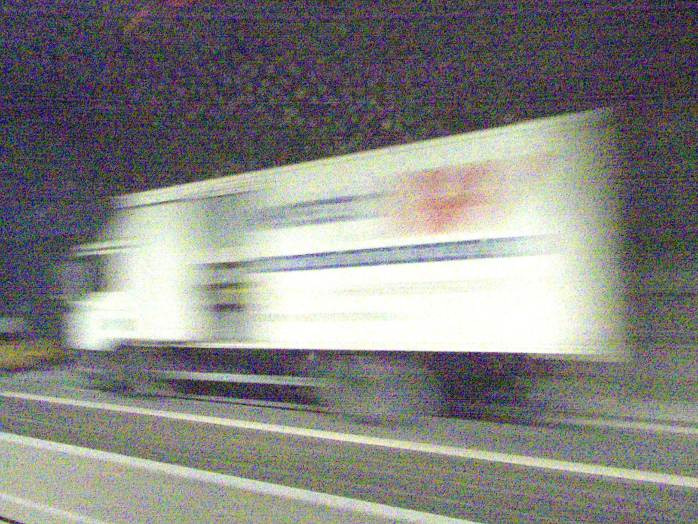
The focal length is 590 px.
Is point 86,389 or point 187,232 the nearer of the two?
point 187,232

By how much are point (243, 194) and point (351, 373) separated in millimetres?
2673

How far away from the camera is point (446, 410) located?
809 cm

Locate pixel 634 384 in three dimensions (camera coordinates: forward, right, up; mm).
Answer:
(8651, 4012, -1672)

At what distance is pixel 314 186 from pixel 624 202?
4.77m

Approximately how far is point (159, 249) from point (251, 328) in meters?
1.85

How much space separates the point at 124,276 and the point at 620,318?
753cm

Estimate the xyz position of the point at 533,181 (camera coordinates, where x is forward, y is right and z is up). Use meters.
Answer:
(6.11, 1.82, 0.76)

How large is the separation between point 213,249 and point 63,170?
762cm

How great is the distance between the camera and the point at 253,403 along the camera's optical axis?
8520 millimetres

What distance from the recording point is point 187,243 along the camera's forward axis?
8.04 meters

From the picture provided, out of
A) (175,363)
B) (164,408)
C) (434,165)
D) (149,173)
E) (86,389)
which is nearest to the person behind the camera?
(434,165)

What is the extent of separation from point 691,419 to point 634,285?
2.24m

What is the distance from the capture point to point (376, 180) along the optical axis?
6824 millimetres

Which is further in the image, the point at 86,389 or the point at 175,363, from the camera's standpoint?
the point at 86,389

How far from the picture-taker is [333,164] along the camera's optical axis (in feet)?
23.2

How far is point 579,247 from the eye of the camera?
6.27 metres

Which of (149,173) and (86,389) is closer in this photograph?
(86,389)

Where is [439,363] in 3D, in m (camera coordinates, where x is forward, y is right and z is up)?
(7.21, 1.09, -1.19)

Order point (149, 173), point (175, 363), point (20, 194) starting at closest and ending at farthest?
point (175, 363) < point (149, 173) < point (20, 194)

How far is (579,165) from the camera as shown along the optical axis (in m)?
6.43

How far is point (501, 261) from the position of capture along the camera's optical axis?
246 inches

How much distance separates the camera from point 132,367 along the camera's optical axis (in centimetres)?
896
